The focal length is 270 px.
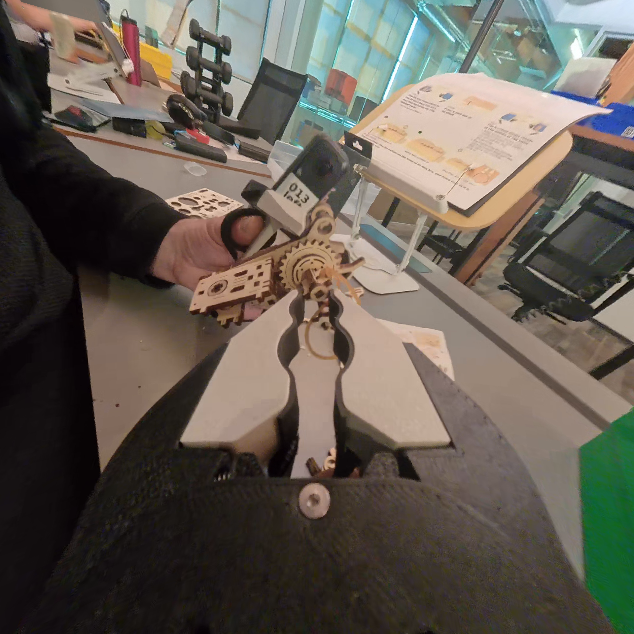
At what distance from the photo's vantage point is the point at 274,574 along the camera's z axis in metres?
0.041

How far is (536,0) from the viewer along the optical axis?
106.09 inches

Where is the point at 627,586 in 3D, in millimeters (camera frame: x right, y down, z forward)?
(216, 187, 185)

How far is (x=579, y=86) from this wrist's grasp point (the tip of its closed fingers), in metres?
1.910

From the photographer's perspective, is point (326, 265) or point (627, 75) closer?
point (326, 265)

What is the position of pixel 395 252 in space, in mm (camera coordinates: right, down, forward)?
(208, -172, 707)

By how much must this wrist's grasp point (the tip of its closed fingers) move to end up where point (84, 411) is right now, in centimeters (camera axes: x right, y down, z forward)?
(-16.6, 8.2, 3.7)

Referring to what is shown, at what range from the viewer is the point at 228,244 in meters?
0.210

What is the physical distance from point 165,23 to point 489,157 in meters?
5.183

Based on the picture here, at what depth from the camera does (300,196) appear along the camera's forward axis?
0.279 m

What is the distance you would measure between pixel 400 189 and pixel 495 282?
137.10 inches

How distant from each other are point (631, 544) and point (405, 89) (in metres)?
0.716

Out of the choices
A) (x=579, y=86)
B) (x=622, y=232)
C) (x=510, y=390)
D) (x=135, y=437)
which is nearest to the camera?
(x=135, y=437)

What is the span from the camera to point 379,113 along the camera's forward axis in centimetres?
53.4

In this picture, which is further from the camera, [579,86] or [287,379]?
[579,86]

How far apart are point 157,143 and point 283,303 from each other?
822 mm

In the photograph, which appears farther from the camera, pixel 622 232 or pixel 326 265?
pixel 622 232

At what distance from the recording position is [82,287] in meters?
0.268

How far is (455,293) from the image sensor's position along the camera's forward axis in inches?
24.49

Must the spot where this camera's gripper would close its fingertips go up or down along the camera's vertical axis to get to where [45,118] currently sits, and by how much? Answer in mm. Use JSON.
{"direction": "up", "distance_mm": 403}

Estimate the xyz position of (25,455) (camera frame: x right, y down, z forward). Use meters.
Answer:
(-0.177, 0.084, 0.161)

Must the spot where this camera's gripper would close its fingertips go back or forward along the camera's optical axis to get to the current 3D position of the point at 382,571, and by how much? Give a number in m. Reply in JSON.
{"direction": "back", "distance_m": 0.111}

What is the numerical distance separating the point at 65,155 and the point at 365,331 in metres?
0.352

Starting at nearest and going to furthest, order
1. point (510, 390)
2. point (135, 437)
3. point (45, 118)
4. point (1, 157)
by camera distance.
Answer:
1. point (135, 437)
2. point (1, 157)
3. point (510, 390)
4. point (45, 118)

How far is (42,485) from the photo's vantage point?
15.5 centimetres

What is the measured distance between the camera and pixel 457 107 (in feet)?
1.571

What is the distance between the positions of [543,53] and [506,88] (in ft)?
15.753
